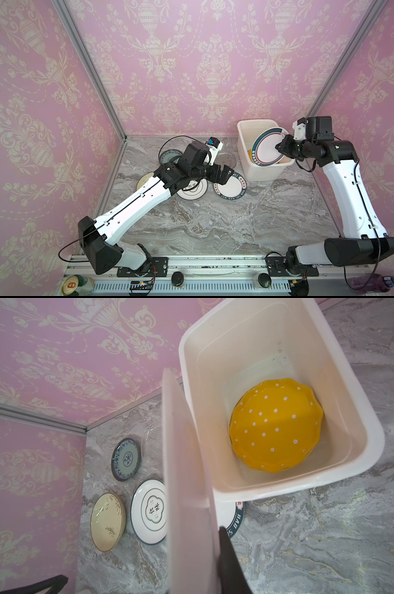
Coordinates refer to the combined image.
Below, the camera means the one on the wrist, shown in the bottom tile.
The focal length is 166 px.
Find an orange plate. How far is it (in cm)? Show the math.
Pixel: (274, 426)
Endpoints: (267, 471), (284, 378)
Span in the image = sqrt((284 - 267)**2 + (471 - 378)**2) = 95 px
True span ~ 19.4 cm
Depth = focal length * true span / span in the image = 166 * 19.4 / 95 = 33.9 cm
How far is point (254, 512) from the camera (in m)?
0.389
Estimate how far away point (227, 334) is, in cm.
35.8
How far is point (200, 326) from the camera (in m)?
0.334
